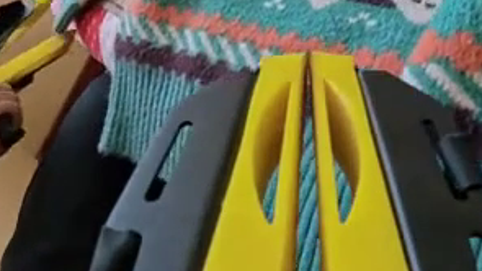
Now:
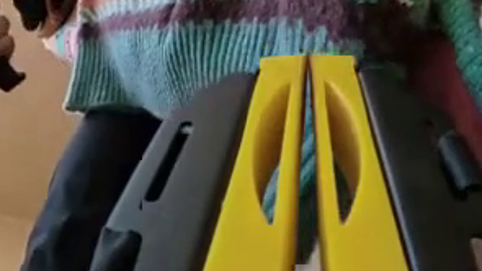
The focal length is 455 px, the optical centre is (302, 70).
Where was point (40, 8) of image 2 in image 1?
out of view
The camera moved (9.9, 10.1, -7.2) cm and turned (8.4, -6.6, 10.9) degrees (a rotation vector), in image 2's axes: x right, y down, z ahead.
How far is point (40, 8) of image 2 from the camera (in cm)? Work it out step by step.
Match in image 1: out of view, so can't triangulate
Estimated depth ≈ 90.0 cm
